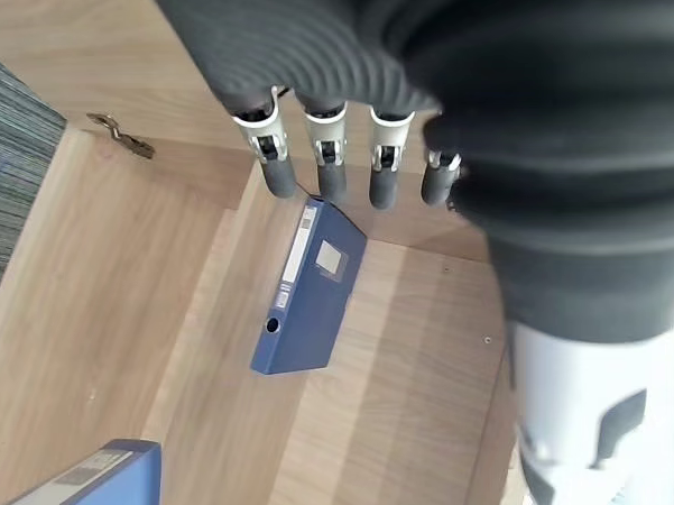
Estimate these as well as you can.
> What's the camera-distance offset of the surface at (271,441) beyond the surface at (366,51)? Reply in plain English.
The gap is 0.437 meters.
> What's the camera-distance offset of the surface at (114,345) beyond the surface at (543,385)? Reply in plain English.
The gap is 0.494 meters.
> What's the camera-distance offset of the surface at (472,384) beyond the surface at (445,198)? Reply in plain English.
The gap is 0.310 meters.
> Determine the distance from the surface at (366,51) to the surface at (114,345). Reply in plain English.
roughly 0.643 meters
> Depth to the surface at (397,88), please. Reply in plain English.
Somewhere near 0.080 meters.
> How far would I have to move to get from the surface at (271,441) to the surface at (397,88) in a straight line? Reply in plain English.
It's about 0.544 meters.
